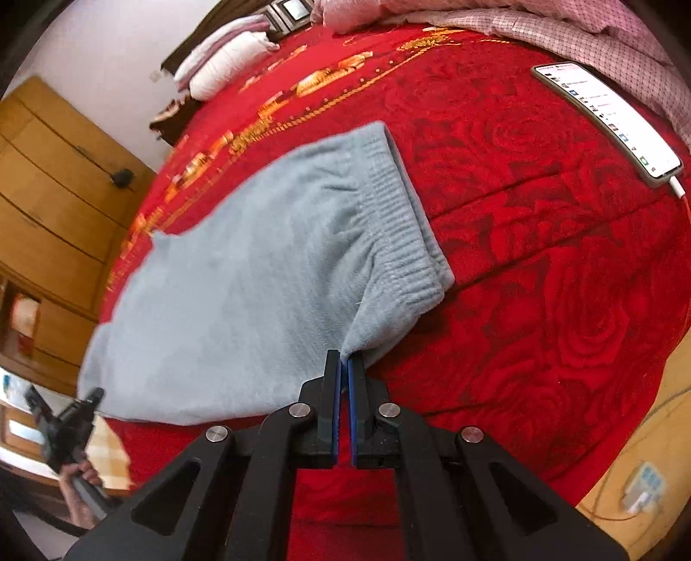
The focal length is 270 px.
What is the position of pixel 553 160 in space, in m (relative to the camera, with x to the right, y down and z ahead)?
(0.129, -0.081, 0.113)

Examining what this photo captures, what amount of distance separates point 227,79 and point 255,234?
147.9cm

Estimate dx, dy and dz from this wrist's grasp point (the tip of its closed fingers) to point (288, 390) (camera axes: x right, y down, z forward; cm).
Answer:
(-3.3, 1.8, 0.7)

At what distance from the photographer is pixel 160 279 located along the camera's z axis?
0.246 m

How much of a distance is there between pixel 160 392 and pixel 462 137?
0.338 meters

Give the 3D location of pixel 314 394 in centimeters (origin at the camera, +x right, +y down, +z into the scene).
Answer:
(-1.1, 3.7, 8.8)

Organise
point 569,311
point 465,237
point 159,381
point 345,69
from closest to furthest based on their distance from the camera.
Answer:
1. point 569,311
2. point 465,237
3. point 159,381
4. point 345,69

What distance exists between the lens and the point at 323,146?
0.492 feet

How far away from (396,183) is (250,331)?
0.401 feet

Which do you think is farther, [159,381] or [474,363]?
[159,381]

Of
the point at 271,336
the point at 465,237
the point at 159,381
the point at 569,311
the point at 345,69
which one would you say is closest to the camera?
the point at 569,311

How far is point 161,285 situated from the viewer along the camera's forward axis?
242 millimetres

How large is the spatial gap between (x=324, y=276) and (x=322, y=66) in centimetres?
45.0

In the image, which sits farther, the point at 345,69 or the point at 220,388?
the point at 345,69

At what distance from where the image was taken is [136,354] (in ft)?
0.812

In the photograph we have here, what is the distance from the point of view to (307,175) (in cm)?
14.9

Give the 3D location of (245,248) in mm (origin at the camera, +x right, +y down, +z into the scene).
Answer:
(-69, -28, 172)

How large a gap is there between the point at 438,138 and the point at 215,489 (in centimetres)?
21.3

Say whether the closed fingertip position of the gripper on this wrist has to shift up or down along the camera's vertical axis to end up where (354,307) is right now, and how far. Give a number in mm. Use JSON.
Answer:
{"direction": "up", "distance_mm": 29}

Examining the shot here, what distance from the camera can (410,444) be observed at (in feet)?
0.205

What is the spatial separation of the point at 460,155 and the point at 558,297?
10.5 centimetres

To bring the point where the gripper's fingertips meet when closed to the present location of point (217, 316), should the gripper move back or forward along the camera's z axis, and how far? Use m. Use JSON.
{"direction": "forward", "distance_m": 0.050}

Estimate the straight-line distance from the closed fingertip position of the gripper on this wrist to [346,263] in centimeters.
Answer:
5.0

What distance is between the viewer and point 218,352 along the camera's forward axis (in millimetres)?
171

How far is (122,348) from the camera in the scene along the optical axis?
0.899 ft

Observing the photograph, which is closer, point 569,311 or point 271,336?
point 569,311

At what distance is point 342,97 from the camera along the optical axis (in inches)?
9.67
